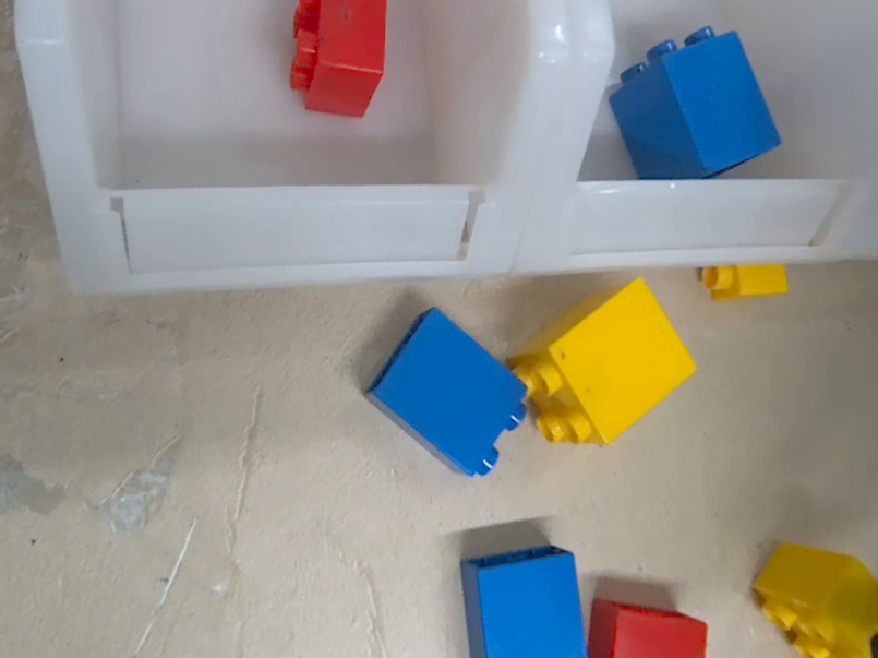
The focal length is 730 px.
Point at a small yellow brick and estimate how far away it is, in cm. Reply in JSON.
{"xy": [740, 279], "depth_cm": 25.1}
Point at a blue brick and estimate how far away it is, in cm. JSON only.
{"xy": [529, 651], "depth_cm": 21.6}
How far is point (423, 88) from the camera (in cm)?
24.9
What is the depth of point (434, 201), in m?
0.197
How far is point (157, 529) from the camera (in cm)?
21.2
